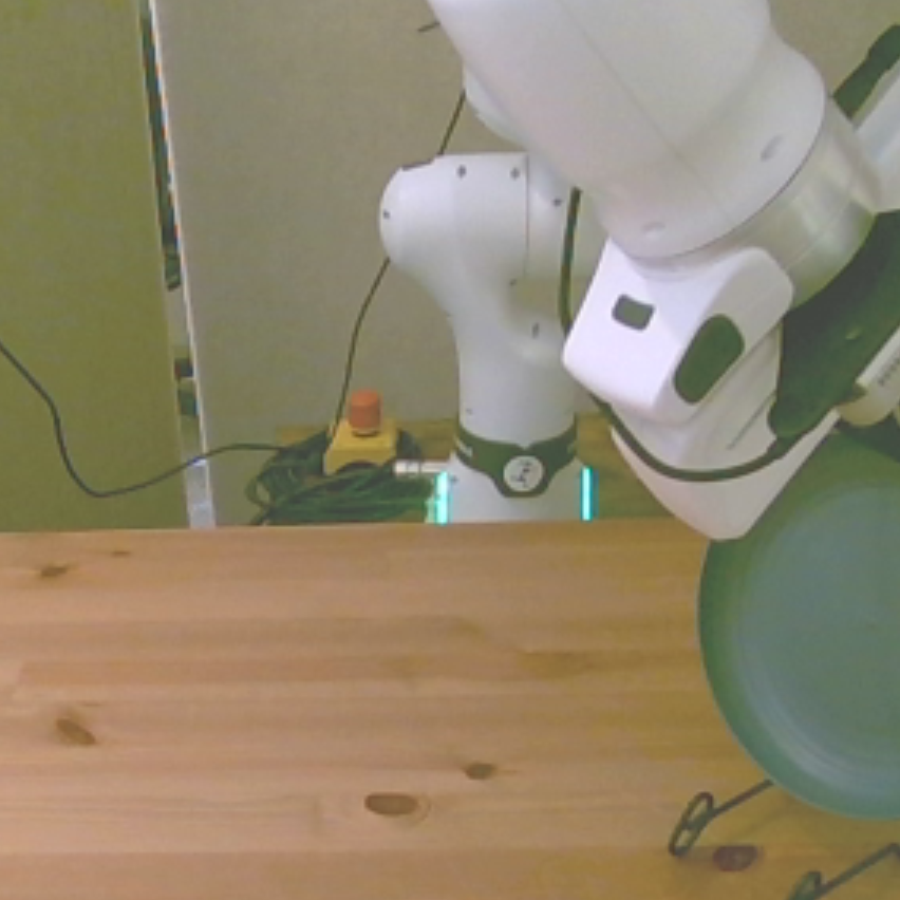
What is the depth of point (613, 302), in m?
0.478
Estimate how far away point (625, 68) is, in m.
0.378
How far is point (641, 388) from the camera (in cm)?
45.7
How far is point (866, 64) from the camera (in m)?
0.459
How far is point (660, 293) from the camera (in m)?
0.456
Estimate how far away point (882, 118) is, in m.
0.465
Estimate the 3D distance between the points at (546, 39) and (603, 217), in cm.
8.9
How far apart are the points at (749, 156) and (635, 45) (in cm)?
6.1
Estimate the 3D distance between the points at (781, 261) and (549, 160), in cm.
8.9
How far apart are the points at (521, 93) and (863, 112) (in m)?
0.157
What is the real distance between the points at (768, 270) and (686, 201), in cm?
4.1
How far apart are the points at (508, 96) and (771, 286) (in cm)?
11.7
